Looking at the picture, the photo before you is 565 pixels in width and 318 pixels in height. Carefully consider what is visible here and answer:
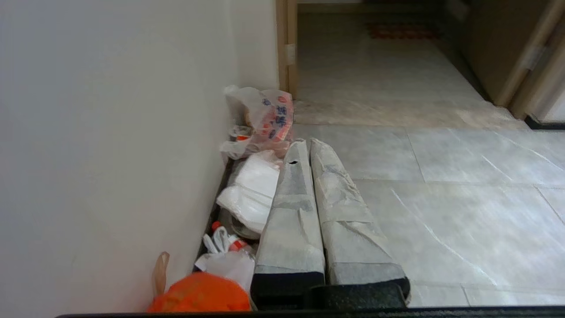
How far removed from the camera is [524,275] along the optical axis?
83.0 centimetres

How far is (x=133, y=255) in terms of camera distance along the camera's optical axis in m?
0.536

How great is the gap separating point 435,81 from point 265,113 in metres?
1.177

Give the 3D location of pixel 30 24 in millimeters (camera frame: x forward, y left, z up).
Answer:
(318, 280, 155)

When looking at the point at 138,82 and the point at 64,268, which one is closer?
the point at 64,268

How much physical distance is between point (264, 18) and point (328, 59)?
97.1 centimetres

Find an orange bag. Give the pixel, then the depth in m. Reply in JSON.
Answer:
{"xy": [200, 293], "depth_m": 0.531}

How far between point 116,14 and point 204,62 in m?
0.401

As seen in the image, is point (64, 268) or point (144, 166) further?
point (144, 166)

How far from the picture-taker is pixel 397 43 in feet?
7.124

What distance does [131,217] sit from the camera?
0.517m

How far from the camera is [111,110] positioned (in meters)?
0.455

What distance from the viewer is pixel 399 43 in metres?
2.171

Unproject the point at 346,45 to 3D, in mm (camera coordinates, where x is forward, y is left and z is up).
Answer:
(2158, -477, 885)

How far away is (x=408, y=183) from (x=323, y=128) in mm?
465

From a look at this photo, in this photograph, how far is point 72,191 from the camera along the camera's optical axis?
0.391m

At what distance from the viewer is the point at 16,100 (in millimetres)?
312

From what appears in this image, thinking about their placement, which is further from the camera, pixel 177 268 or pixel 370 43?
pixel 370 43
